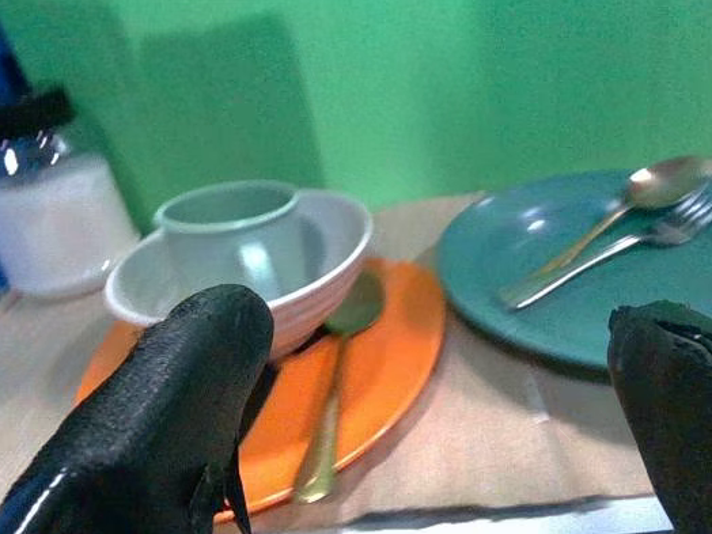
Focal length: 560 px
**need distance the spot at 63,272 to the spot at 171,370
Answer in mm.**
438 mm

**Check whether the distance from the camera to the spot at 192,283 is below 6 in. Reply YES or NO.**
NO

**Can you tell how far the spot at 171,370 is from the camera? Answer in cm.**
7.0 cm

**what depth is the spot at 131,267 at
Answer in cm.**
34.5 cm

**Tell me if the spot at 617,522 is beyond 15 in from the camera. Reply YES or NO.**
NO

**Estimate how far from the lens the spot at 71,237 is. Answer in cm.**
45.1 cm

